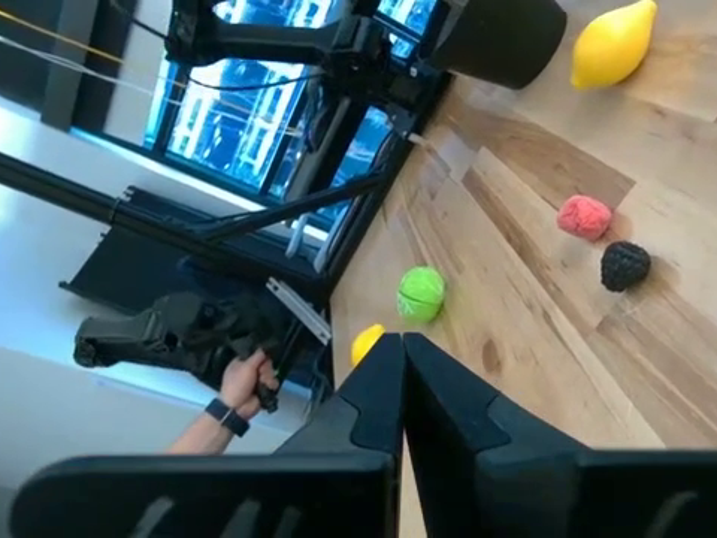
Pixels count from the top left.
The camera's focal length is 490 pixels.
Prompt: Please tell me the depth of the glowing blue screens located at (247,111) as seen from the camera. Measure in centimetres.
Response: 339

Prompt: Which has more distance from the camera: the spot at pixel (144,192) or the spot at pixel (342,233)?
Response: spot at pixel (144,192)

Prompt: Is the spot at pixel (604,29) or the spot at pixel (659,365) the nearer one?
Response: spot at pixel (659,365)

